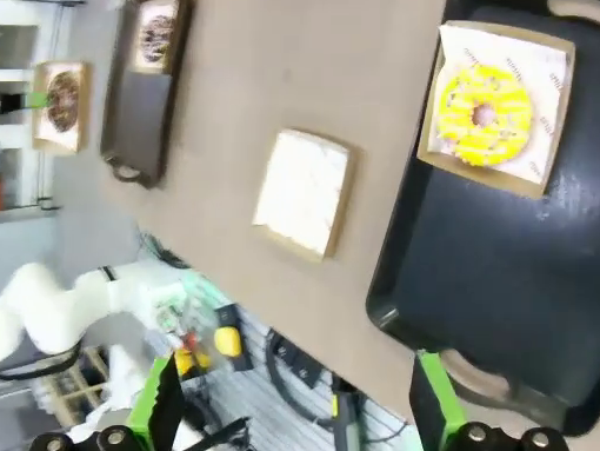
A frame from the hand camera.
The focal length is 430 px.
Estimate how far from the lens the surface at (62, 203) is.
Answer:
366.0 cm.
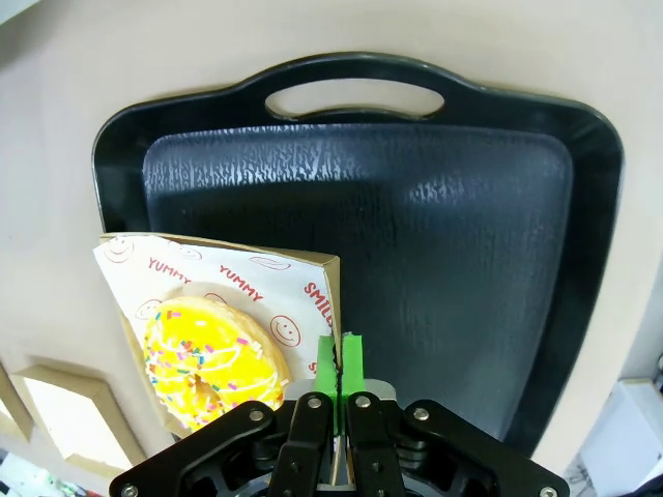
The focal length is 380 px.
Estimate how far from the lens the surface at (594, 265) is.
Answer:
17.9 cm.
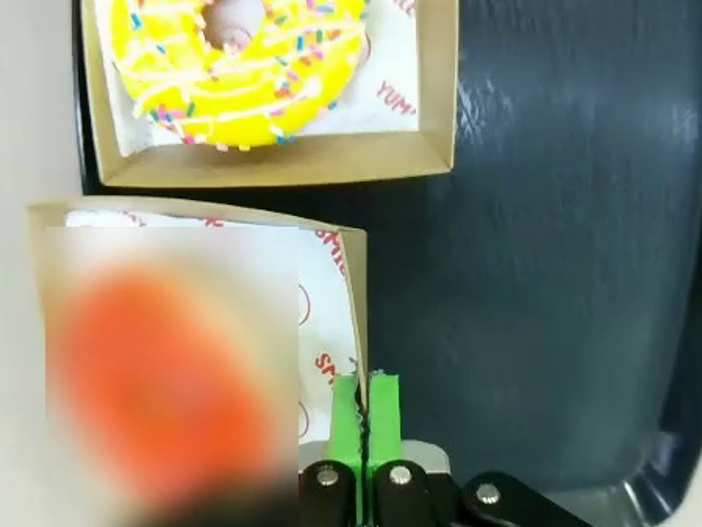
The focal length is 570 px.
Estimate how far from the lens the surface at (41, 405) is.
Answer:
27.5 cm.
